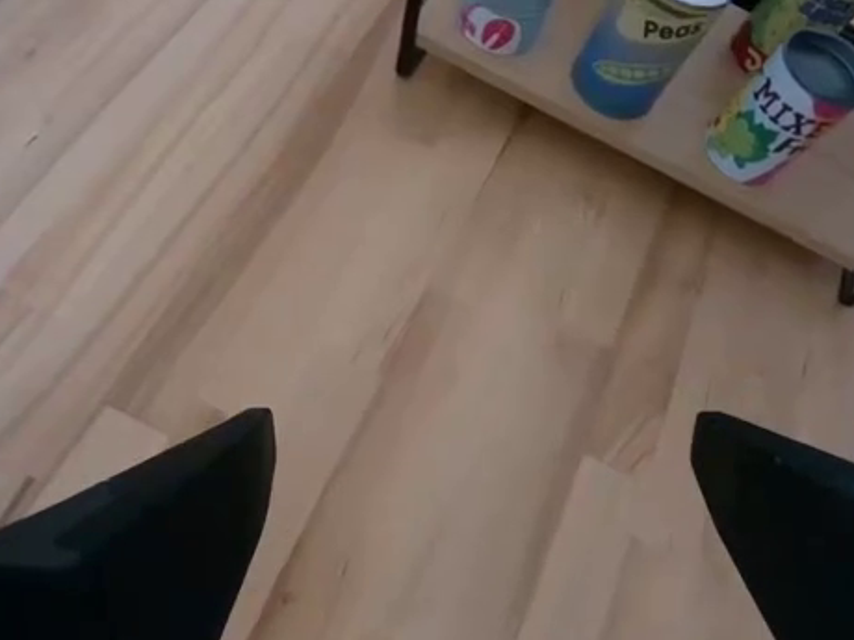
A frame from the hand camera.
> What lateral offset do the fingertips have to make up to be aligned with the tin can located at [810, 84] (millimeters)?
right 219
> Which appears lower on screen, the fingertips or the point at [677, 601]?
the point at [677, 601]
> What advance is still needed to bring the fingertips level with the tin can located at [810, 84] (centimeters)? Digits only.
30.7
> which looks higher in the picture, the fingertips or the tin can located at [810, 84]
the tin can located at [810, 84]
